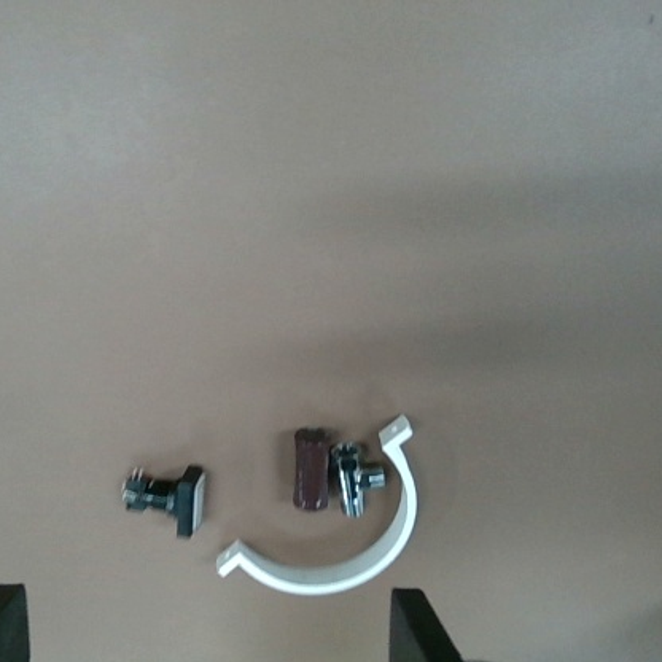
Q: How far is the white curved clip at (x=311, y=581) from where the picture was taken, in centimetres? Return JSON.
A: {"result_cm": 52.5}
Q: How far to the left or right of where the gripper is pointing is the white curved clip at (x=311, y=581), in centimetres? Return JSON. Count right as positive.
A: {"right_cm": 6.4}
